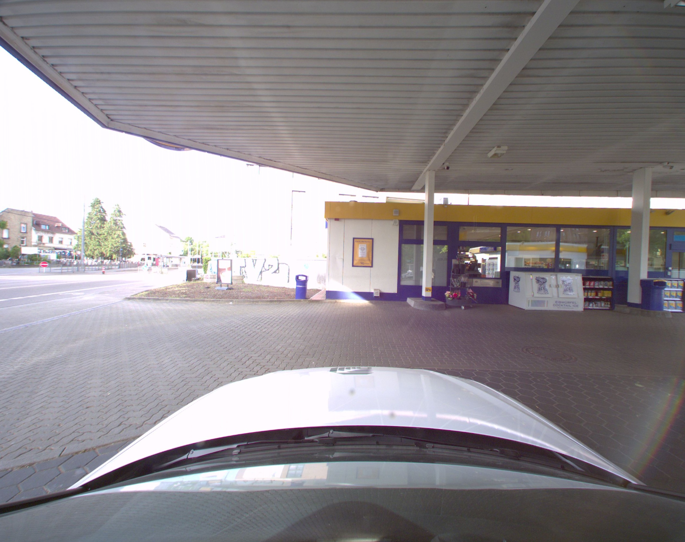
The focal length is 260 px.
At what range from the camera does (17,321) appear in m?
7.21

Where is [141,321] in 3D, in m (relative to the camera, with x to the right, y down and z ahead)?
(-5.66, 1.42, 7.04)

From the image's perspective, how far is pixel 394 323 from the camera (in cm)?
642

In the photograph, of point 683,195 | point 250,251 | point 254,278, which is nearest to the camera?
point 683,195

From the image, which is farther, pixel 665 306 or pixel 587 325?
pixel 665 306

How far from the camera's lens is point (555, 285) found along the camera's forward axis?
8279mm

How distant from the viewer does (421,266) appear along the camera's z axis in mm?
9343

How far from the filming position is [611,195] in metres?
10.5

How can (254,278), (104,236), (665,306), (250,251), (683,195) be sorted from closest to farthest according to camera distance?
(665,306), (683,195), (254,278), (250,251), (104,236)

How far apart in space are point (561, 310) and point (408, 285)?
4.82 metres

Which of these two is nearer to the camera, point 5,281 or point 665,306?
point 665,306

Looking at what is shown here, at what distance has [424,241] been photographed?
854 cm

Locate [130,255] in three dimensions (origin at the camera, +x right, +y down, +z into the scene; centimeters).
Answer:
(-5581, -353, 6584)

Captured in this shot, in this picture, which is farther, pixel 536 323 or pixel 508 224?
pixel 508 224

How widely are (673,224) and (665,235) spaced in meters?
0.40

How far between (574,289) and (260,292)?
11.9m

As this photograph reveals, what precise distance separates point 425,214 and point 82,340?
9.43 meters

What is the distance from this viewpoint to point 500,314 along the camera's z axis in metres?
7.51

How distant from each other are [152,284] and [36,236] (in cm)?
7548

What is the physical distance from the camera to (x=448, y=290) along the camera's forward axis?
8.89 meters

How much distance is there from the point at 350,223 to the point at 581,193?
9.71m

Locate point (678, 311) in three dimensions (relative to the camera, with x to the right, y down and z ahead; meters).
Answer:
(10.97, 1.36, 8.49)

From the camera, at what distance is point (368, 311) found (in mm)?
7560
